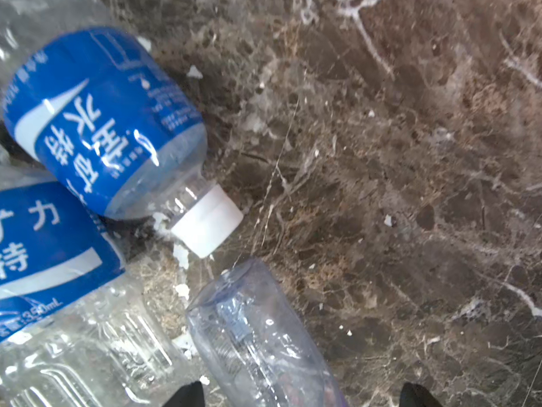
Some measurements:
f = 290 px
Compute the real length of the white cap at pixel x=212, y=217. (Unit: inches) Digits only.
1

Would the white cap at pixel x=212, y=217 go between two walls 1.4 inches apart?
Yes.

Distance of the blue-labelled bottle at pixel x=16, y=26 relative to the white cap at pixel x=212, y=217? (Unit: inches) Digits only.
3

